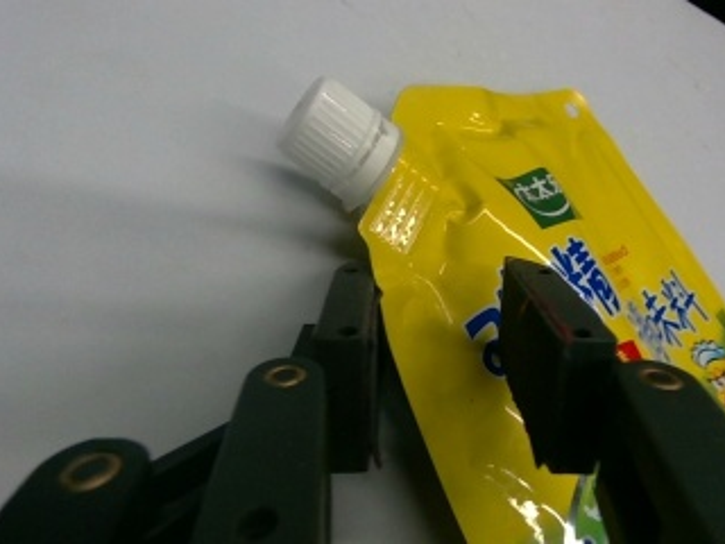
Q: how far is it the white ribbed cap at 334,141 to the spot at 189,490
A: Around 60 mm
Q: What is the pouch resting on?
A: The pouch is lying on a plain, pale grey-white surface.
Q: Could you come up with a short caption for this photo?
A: A dark gripper reaches around a yellow pouch on a pale surface.
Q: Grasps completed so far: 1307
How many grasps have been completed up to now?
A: So far, 1307 grasps have been completed.
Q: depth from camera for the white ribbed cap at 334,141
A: Around 89 mm
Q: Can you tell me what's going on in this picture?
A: A dark two-fingered gripper is positioned around a shiny yellow pouch with a white ribbed cap and blue Chinese characters, lying on a pale surface.
